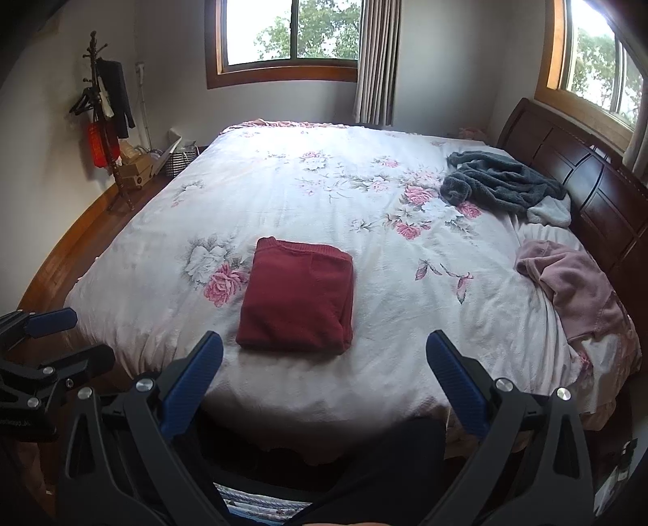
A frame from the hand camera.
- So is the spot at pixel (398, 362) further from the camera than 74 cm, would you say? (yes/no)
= no
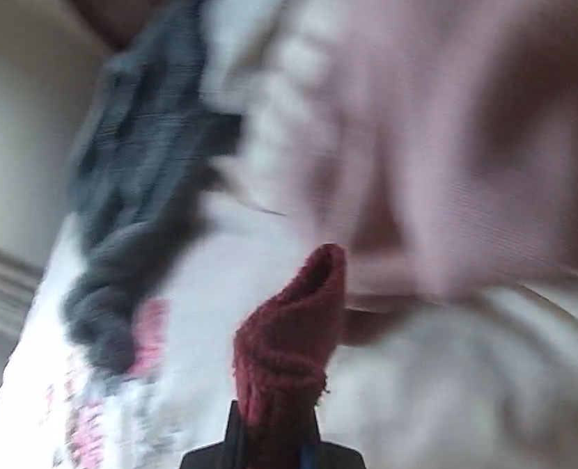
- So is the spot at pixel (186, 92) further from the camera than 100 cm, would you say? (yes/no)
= no
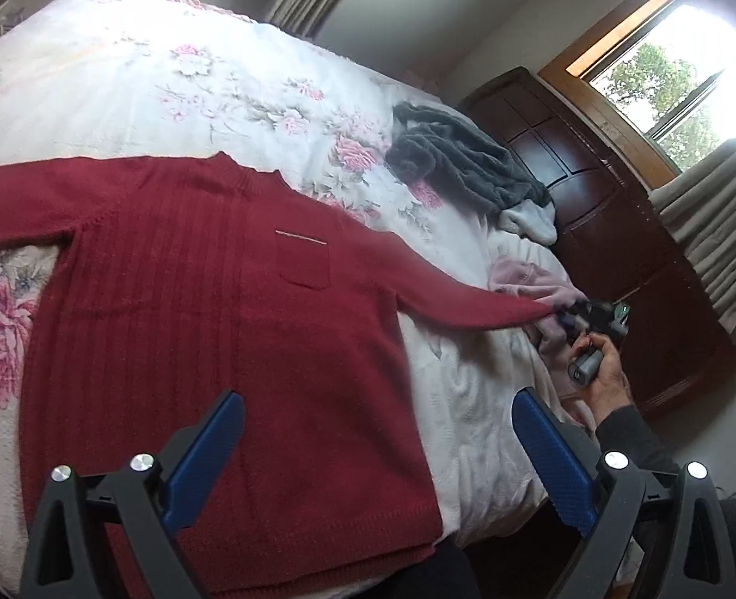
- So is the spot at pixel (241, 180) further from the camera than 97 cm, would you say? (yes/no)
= no
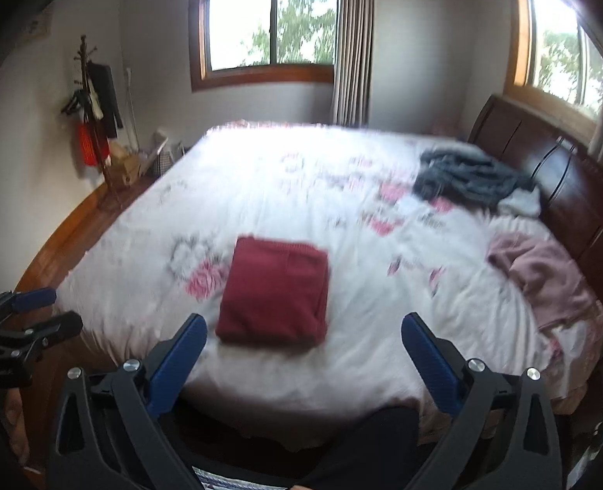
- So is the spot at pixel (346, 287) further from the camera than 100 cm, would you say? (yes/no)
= no
